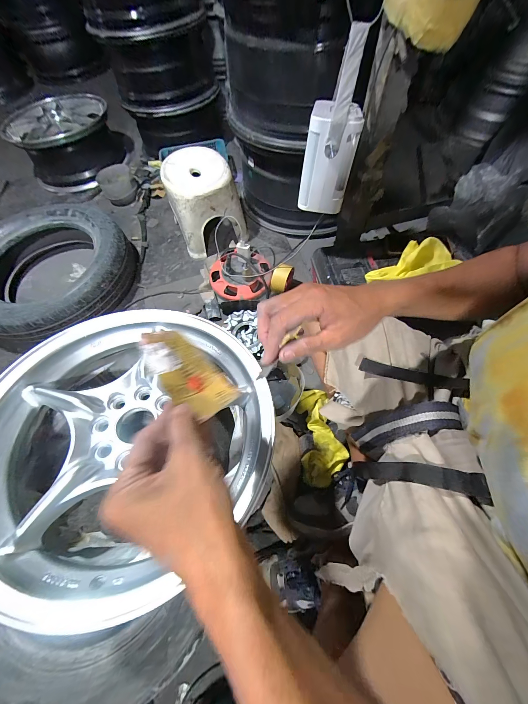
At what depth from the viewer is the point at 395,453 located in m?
0.346

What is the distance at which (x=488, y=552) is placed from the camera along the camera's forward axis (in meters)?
0.262

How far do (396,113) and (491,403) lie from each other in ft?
1.828

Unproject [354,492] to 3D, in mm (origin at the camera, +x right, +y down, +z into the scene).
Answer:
(187, 291, 514)

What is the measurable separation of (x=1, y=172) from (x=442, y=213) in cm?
165.2

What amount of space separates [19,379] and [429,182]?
1.506 m

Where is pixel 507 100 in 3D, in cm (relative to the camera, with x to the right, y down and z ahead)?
(74.7, -77.0, 76.2)

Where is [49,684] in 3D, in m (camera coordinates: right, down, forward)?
(-0.319, 0.493, 0.369)

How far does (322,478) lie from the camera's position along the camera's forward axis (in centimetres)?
58.4

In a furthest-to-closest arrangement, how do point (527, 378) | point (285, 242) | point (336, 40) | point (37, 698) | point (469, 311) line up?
1. point (285, 242)
2. point (336, 40)
3. point (37, 698)
4. point (469, 311)
5. point (527, 378)

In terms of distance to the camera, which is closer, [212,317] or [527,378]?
[527,378]

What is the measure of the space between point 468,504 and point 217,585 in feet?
0.983

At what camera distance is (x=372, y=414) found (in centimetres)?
41.2

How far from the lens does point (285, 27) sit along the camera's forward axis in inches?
21.47

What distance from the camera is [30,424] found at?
382 mm

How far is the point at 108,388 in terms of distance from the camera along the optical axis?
391 mm

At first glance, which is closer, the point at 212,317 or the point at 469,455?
the point at 469,455

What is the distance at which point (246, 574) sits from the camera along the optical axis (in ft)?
0.443

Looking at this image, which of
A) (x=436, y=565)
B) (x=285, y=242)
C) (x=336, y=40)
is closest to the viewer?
(x=436, y=565)

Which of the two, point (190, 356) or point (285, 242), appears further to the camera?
point (285, 242)

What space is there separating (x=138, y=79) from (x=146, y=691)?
61.30 inches

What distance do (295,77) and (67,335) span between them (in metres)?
0.761

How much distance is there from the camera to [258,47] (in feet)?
1.879
